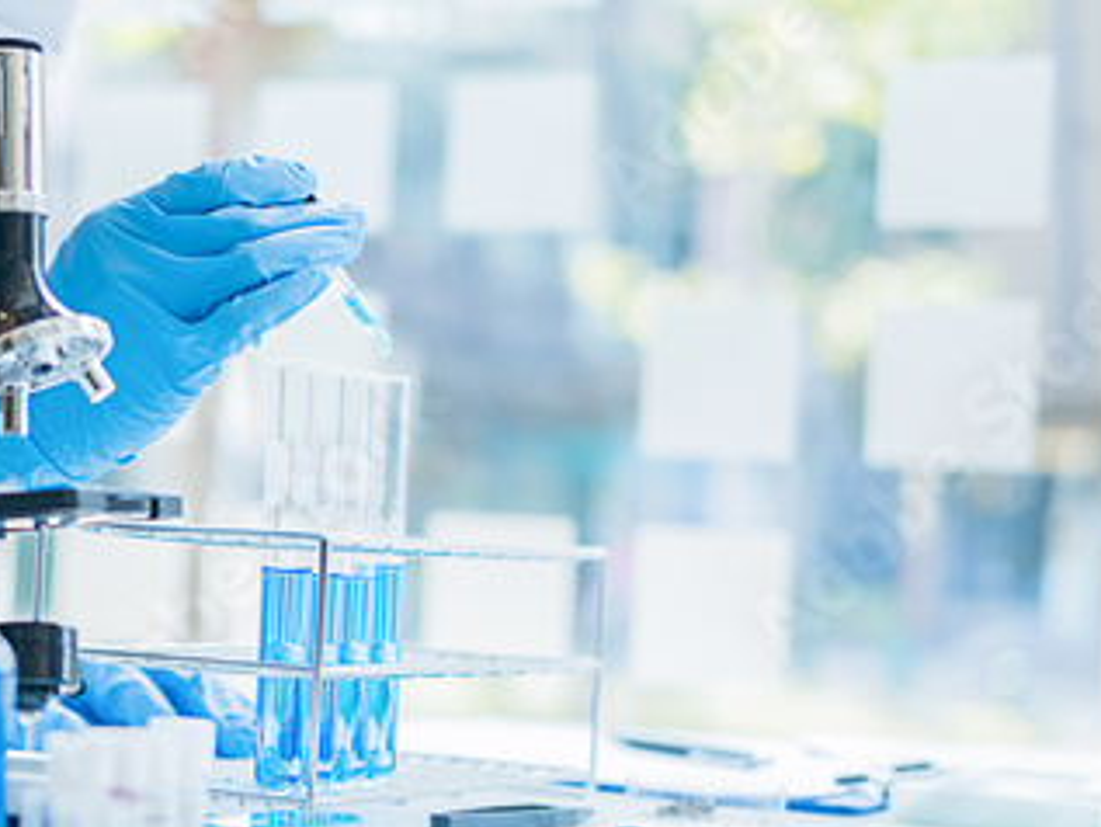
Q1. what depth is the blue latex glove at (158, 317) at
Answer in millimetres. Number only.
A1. 989

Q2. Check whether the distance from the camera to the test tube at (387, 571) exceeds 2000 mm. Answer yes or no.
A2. no

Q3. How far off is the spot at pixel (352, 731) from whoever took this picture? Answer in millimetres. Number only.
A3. 958

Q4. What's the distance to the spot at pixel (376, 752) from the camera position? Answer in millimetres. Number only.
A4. 972

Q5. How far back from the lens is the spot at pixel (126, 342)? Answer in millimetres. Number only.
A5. 996

